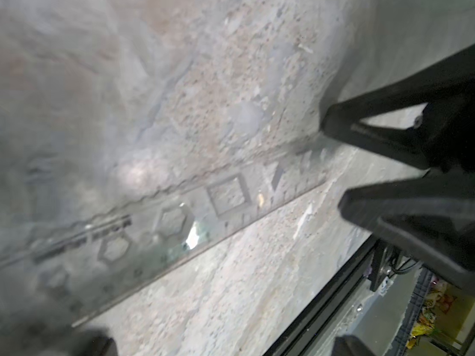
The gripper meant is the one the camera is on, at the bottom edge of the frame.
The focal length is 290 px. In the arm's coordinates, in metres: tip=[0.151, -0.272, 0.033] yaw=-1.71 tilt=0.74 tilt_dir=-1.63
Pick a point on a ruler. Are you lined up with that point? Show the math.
Ruler: at (67, 277)
Where the gripper would land if it went straight down: (175, 301)
Error right in the image ≈ -0.034 m
Error up in the image ≈ 0.031 m
Image right, in the arm's axes = (cos(yaw), sin(yaw)) = (cos(-1.71), sin(-1.71)) = (-0.139, -0.990)
Image up, in the arm's axes = (-sin(yaw), cos(yaw)) = (0.990, -0.139)
Move = error right · image right + error up · image up = -0.034 · (-0.139, -0.990) + 0.031 · (0.990, -0.139) = (0.035, 0.029) m
Goal = tip + move = (0.151, -0.272) + (0.035, 0.029) = (0.186, -0.243) m
Distance to move = √(0.035² + 0.029²) = 0.045 m
Lined up (within 0.02 m)? 0.045 ≥ 0.02, so no
